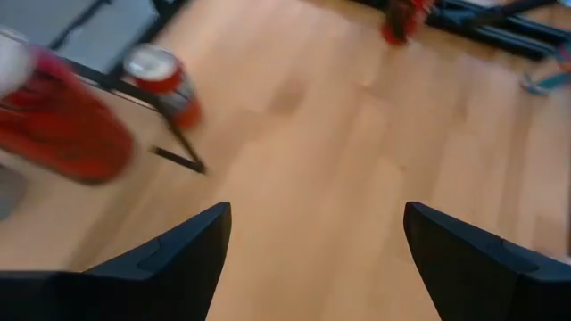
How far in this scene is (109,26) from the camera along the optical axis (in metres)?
0.515

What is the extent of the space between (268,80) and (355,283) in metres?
0.339

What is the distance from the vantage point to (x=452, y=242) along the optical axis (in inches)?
3.03

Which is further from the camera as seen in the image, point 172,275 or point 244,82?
point 244,82

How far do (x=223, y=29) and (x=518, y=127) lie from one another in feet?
1.744

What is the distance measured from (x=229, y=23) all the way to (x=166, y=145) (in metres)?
0.266

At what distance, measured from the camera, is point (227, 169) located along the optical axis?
0.421 m

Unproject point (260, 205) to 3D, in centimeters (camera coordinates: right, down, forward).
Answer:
(-3.9, 5.8, 40.1)

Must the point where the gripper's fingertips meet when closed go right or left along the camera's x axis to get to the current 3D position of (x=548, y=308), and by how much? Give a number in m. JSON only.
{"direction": "right", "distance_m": 0.037}

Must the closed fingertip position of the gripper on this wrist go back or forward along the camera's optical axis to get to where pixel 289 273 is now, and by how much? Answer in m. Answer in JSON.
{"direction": "forward", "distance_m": 0.258}

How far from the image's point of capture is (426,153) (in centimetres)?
43.9

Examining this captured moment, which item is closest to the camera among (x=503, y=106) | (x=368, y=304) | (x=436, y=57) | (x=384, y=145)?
(x=368, y=304)

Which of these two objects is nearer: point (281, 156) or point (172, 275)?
point (172, 275)

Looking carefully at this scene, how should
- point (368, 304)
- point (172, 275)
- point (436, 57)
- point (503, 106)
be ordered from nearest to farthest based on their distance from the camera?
point (172, 275) → point (368, 304) → point (503, 106) → point (436, 57)

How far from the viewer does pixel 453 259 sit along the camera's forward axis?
77 millimetres

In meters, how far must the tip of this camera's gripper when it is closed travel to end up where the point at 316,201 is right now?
0.299

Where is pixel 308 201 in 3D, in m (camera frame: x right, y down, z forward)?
(0.028, 0.053, 0.405)

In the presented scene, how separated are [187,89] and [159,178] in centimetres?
13.5

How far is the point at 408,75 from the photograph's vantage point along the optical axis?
0.498 metres

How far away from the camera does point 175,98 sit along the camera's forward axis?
1.197ft

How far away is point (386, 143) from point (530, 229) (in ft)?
0.746

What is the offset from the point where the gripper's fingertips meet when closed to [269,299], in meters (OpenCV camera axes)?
(-0.033, 0.148, 0.245)

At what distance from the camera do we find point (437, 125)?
0.460 meters

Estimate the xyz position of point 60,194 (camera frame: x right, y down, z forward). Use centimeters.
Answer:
(-31.9, 4.4, 39.9)

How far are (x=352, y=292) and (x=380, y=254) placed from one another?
61 mm

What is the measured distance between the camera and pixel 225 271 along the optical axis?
1.203 ft

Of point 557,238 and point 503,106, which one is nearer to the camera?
point 557,238
